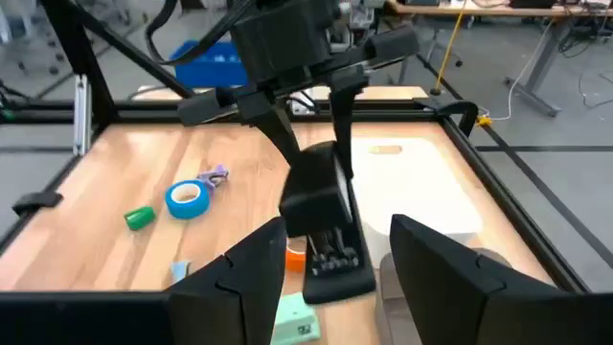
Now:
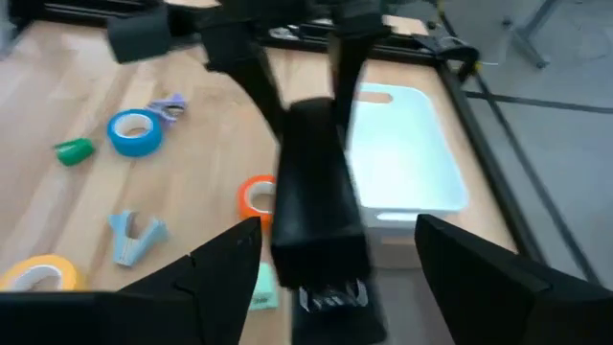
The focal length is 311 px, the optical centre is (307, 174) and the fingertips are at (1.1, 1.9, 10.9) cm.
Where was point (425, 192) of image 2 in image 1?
[440, 221]
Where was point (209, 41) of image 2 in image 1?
[242, 105]
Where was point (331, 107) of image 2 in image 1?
[334, 146]
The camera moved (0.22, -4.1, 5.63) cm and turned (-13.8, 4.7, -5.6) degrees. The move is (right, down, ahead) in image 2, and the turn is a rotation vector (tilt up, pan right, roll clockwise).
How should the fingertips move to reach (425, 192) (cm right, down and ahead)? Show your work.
Same point in image 1: (440, 221)
Lens distortion: small
With the camera's turn undone = (440, 221) rotated by (13.8, -4.7, 5.6) degrees = (408, 156)
Shift in y = 156 - 192 = -36 px
Pixels from centre = 156 - 174 = -18 px
Depth = (focal length · move down - pixels from centre · move ahead) / shift = (311 · (-4.1) - (-18) · 5.63) / (-36) = (-1275.1 - (-101.34)) / (-36) = -1173.76 / (-36) = 32.6 cm
Right of the camera ≈ 12.5 cm
Down from the camera ≈ 1.9 cm
From the fingertips = (right, down, depth) - fingertips = (12.5, 1.9, 32.6) - (1.1, 1.9, 10.9) = (11.4, 0.0, 21.7) cm
Would closing now pinch that exact spot? no
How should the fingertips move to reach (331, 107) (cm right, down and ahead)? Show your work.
Same point in image 1: (334, 146)
Lens distortion: small
With the camera's turn undone = (334, 146) rotated by (13.8, -4.7, 5.6) degrees = (316, 69)
Shift in y = 69 - 107 = -38 px
Pixels from centre = 69 - 174 = -105 px
Depth = (focal length · move down - pixels from centre · move ahead) / shift = (311 · (-4.1) - (-105) · 5.63) / (-38) = (-1275.1 - (-591.15)) / (-38) = -683.95 / (-38) = 18.0 cm
Right of the camera = (x - centre x) · depth / focal length = (331 - 307) · 18.0 / 311 = 1.4 cm
Down from the camera = (y - centre y) · depth / focal length = (107 - 174) · 18.0 / 311 = -3.9 cm
From the fingertips = (right, down, depth) - fingertips = (1.4, -3.9, 18.0) - (1.1, 1.9, 10.9) = (0.3, -5.8, 7.1) cm
Would closing now pinch that exact spot? no
